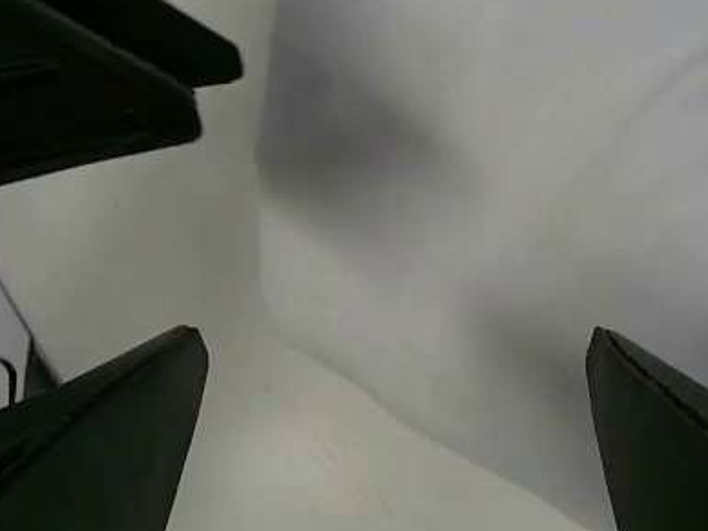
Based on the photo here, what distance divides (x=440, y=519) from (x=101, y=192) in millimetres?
358

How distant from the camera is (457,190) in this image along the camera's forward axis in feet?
0.961

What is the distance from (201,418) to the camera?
0.477m

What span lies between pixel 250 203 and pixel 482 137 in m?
0.164

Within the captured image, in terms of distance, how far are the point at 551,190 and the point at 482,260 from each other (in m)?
0.044

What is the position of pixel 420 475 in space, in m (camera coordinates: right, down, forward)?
(0.031, 0.098, 0.331)

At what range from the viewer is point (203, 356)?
0.153m

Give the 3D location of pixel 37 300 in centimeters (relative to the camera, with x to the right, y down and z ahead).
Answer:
(-28.6, 3.2, 67.9)

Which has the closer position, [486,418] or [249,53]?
[486,418]

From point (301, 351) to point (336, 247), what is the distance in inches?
2.60

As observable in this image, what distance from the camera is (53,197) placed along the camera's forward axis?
2.020 feet

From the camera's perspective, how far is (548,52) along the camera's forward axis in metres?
0.253

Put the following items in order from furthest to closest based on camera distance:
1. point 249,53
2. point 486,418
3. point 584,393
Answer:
point 249,53 > point 486,418 > point 584,393

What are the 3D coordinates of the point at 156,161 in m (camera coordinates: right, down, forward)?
(-0.128, -0.068, 0.478)

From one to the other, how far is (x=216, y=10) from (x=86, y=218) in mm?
235

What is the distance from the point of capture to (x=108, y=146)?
18.4 cm

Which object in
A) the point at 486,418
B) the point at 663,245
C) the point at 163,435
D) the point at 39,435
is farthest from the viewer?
the point at 486,418

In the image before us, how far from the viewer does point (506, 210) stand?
0.903 ft

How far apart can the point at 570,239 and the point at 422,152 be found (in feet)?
0.261

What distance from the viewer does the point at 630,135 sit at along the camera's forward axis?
23.3 centimetres

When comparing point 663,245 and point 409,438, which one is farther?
point 409,438

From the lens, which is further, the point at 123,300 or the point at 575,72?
the point at 123,300

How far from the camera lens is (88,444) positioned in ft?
0.334
